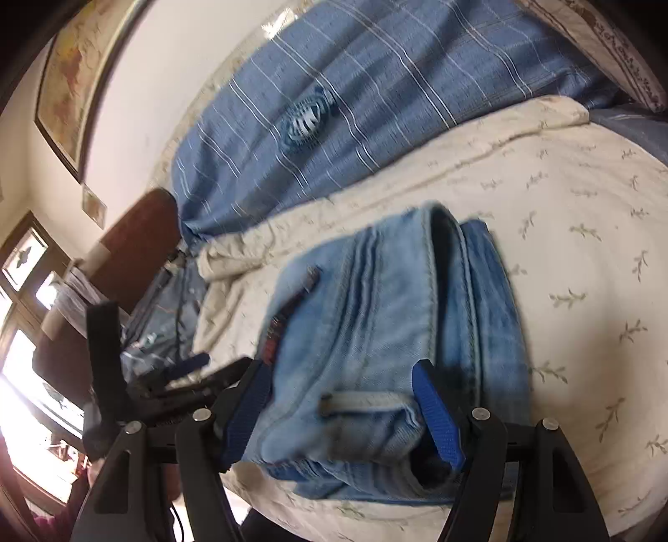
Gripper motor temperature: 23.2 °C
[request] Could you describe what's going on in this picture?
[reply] A gripper with two black fingers and blue pads is held over a bed, close to a folded piece of blue denim lying on cream fabric with a leafy sprig pattern. Behind it is a blue bedcover or pillow with white lines and a dark emblem. On the left, a framed picture hangs on a pale wall and bright light comes through glass panes.
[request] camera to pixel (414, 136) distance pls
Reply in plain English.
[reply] Measured from the camera, pixel (414, 136) is 346 mm away.
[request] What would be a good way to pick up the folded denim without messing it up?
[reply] Grip through all the folded layers and lift slowly so it doesn't come unfolded.
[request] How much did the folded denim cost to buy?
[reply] I can't tell from a photo.
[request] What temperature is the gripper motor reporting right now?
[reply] The gripper motor is reporting 23.2 °C.
